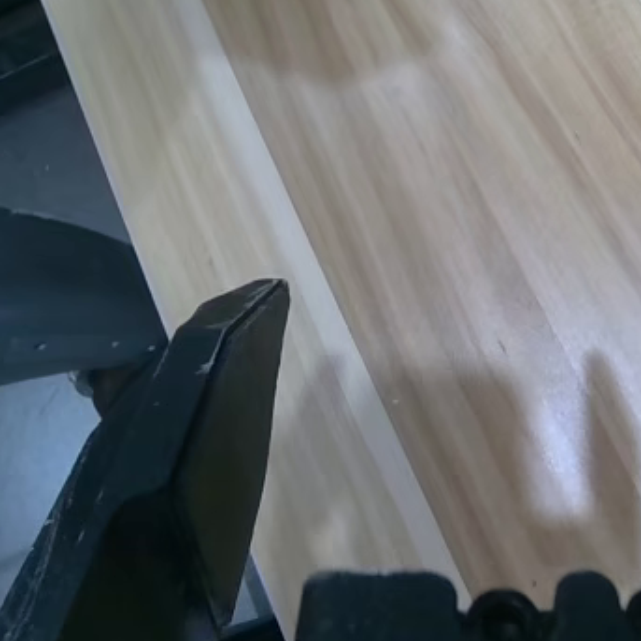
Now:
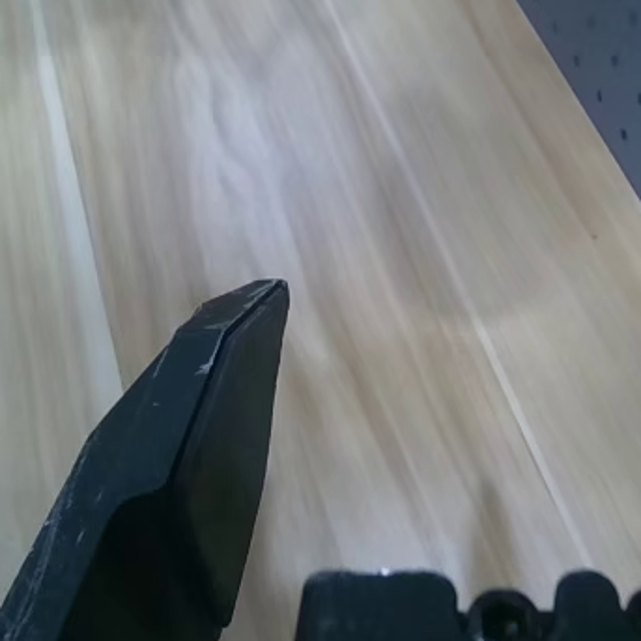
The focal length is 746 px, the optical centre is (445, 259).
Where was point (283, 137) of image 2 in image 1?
out of view
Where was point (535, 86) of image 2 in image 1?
out of view
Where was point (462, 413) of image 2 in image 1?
[625, 76]
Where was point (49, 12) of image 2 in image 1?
out of view
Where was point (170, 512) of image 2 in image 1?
on the gripper
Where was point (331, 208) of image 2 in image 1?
out of view
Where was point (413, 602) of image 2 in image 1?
on the gripper
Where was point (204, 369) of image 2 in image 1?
on the gripper
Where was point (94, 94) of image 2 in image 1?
out of view
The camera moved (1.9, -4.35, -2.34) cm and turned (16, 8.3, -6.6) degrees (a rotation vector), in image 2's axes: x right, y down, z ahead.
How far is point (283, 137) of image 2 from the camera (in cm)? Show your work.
In image 1: out of view, so can't triangulate
Estimated depth: about 34.0 cm
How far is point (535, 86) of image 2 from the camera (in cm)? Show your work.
In image 1: out of view, so can't triangulate
Estimated depth: about 37.7 cm
